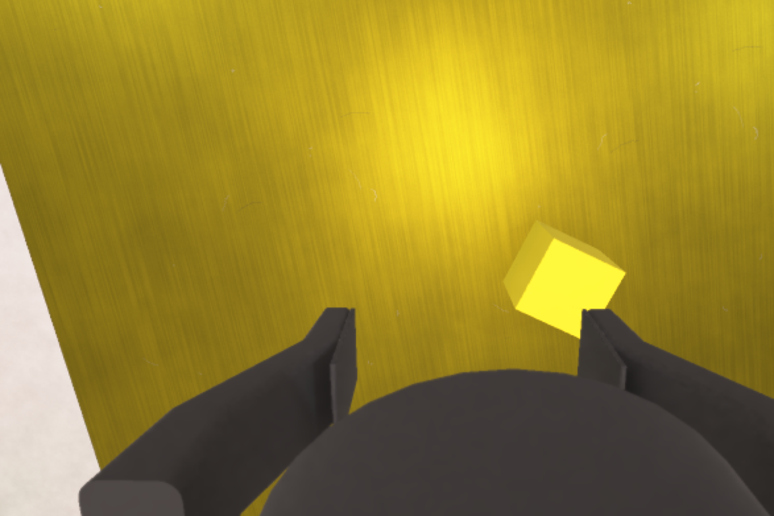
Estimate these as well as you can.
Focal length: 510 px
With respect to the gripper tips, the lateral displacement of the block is 5.4 cm right.
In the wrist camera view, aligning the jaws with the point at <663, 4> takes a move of 11.1 cm right and 11.1 cm up.
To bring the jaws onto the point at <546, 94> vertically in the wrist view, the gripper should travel 6.5 cm up.
